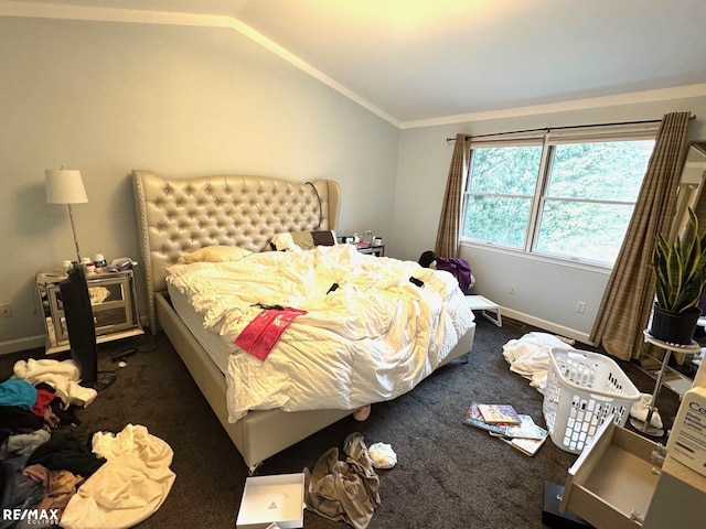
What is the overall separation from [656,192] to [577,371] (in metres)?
1.67

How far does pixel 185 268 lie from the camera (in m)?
2.70

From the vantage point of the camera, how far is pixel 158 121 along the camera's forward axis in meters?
2.83

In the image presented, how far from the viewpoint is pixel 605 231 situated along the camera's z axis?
3.17 m

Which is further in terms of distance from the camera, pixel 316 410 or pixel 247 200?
pixel 247 200

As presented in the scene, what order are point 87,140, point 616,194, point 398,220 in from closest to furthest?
point 87,140 → point 616,194 → point 398,220

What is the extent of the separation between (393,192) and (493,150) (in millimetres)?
1456

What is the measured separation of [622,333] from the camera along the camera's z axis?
2.92 meters

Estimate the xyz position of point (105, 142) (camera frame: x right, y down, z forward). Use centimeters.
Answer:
(-198, -97, 264)

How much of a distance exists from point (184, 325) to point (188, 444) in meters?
0.84

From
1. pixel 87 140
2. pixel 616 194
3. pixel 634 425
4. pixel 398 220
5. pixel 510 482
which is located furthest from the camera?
pixel 398 220

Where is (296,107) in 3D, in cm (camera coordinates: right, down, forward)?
(-62, -171, 361)

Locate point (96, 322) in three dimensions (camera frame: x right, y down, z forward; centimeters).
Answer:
(-200, 45, 259)

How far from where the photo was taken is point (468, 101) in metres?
3.60

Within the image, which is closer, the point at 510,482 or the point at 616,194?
the point at 510,482

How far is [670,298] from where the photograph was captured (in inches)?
67.2

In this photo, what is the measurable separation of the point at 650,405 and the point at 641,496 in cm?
87

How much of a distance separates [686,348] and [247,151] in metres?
3.62

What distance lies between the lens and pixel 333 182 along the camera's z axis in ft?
13.0

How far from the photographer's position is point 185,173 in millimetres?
3074

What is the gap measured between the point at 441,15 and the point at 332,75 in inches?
63.2

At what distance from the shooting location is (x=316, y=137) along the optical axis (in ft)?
12.6
